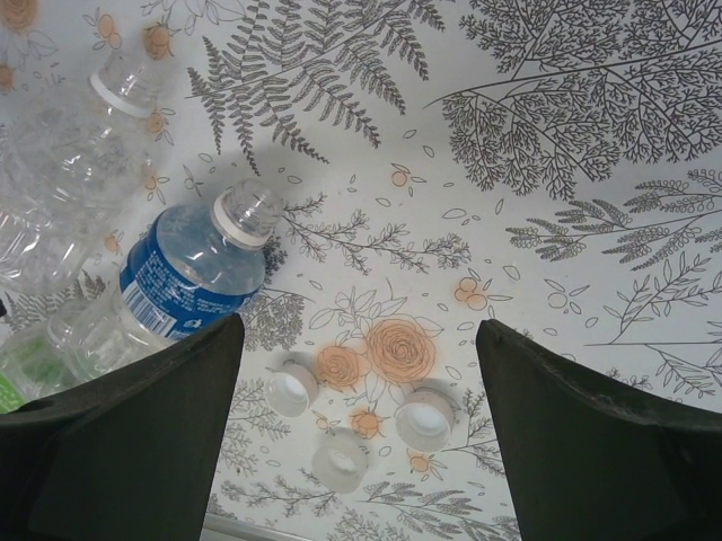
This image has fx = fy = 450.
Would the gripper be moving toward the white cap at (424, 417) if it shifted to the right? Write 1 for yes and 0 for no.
1
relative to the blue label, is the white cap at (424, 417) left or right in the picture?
Right.
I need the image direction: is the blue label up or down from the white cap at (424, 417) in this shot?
Up.
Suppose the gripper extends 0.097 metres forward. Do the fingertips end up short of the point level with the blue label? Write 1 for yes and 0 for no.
0
